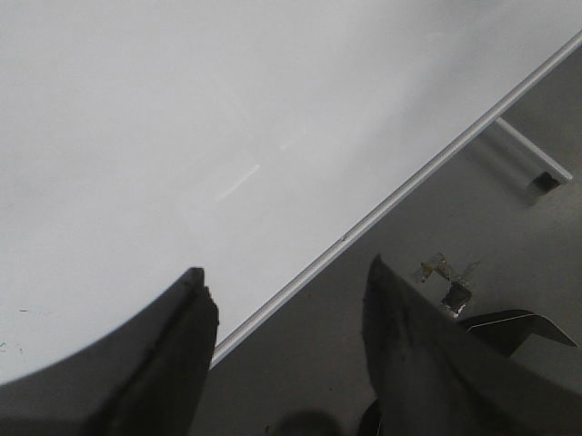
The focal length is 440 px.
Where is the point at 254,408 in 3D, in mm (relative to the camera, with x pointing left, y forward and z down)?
(90, 1072, 503)

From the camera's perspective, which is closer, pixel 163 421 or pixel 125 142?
pixel 163 421

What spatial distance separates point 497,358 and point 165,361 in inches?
2.31

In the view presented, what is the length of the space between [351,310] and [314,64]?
88.6cm

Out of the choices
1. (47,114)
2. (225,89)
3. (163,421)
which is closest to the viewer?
(163,421)

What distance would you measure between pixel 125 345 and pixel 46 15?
236 millimetres

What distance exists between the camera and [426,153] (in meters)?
0.47

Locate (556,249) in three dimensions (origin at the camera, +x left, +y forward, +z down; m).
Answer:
(-0.684, 1.161, 0.133)

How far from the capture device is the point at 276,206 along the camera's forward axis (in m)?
0.39

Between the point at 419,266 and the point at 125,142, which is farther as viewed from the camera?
the point at 419,266

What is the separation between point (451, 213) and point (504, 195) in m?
0.15

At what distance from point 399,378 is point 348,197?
34.5 cm

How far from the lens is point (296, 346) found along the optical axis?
1113 millimetres

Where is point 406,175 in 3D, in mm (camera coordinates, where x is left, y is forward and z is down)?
(-121, 468, -23)

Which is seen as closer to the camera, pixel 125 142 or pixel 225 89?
pixel 125 142

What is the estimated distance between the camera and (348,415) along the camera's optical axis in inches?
41.21

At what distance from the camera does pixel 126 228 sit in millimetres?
325

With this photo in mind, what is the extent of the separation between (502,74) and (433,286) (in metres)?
0.77

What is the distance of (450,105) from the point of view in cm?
45.6

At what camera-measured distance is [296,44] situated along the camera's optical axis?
33.6 cm

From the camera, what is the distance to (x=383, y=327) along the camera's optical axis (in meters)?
0.11

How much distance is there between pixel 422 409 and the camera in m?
0.09

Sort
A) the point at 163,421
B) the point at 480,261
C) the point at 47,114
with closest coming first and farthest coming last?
the point at 163,421
the point at 47,114
the point at 480,261
